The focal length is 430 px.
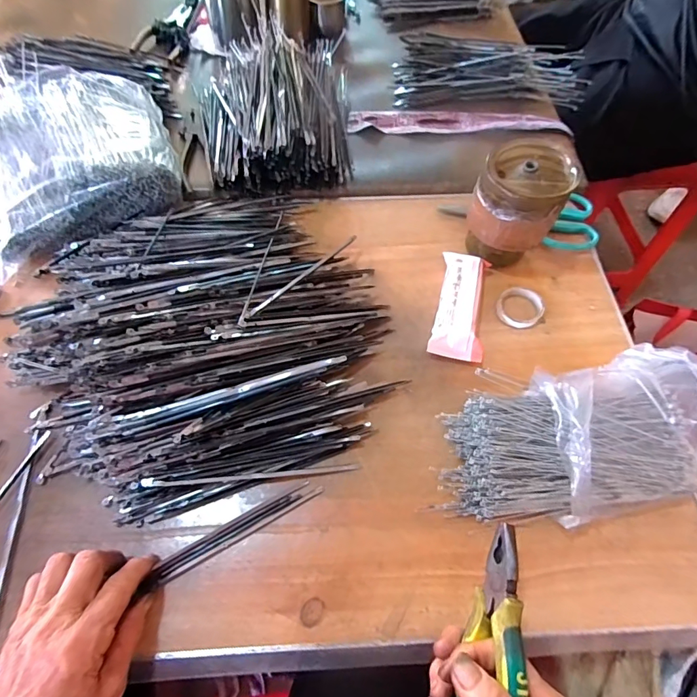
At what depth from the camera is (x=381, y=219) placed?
526 millimetres

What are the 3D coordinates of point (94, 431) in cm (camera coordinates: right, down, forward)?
(-20.2, 6.6, 32.7)

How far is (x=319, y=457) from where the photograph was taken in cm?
37.9

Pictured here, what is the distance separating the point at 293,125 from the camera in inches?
19.16

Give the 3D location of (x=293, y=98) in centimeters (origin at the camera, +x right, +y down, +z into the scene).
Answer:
(-6.5, -29.0, 50.4)

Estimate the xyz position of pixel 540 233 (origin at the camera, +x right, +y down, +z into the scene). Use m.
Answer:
(0.189, -0.113, 0.436)

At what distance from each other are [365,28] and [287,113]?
34.3cm

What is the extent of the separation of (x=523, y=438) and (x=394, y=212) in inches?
12.18

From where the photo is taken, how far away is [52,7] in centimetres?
64.8

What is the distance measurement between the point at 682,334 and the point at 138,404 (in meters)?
1.029

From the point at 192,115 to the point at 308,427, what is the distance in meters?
0.461

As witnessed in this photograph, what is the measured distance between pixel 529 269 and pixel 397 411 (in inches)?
9.32

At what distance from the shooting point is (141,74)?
56.6cm

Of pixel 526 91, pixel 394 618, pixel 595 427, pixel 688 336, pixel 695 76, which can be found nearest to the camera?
pixel 394 618

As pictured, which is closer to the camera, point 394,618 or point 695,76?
point 394,618

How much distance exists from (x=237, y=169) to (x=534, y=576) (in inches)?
19.89

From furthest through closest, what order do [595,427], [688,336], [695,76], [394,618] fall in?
[688,336], [695,76], [595,427], [394,618]

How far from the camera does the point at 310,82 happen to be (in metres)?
0.513

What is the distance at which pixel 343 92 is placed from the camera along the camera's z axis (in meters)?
0.617

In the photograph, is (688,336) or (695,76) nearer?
(695,76)

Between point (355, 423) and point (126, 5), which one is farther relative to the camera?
point (126, 5)

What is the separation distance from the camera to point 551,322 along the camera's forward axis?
0.466 meters

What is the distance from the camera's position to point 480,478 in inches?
14.00
